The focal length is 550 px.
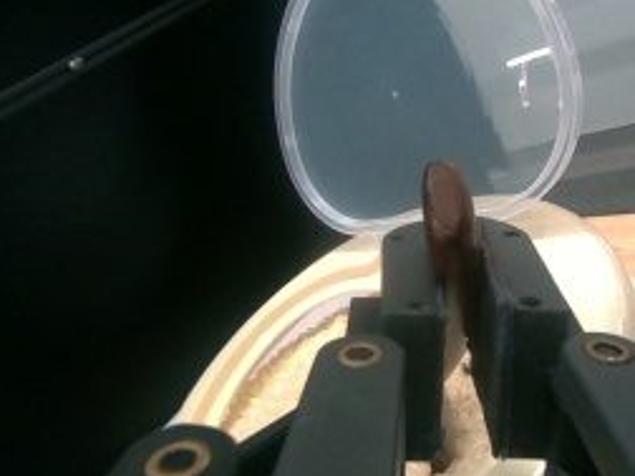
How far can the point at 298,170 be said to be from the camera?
29.5cm

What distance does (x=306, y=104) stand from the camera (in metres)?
0.282

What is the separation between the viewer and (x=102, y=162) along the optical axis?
3.949ft

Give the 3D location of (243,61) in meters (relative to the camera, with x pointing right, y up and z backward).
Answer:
(-0.179, 0.442, -1.413)

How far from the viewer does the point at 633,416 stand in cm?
5.4

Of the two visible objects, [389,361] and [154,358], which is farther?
[154,358]

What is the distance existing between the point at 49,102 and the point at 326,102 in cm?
103.2

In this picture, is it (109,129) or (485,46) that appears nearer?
(485,46)

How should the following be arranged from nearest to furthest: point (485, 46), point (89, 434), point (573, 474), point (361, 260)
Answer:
point (573, 474), point (485, 46), point (361, 260), point (89, 434)

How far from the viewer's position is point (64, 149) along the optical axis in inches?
45.61

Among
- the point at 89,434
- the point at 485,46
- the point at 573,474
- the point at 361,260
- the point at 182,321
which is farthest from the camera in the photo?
the point at 182,321

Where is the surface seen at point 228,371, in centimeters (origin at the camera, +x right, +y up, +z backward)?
(-4.0, -6.2, -26.5)

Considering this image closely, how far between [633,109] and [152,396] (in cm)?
161.0

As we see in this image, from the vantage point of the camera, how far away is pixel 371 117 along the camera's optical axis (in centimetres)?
25.0

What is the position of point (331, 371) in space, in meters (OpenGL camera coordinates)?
(0.002, -0.016, -0.068)

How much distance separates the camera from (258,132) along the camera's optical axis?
1439 mm

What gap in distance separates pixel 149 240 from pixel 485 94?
115.1cm

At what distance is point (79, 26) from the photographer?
118.5 centimetres

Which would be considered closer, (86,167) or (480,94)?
(480,94)

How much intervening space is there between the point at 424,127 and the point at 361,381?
0.585ft

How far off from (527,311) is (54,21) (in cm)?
128.6

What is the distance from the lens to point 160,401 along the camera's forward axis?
126.1 cm

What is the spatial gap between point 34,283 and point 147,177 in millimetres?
306
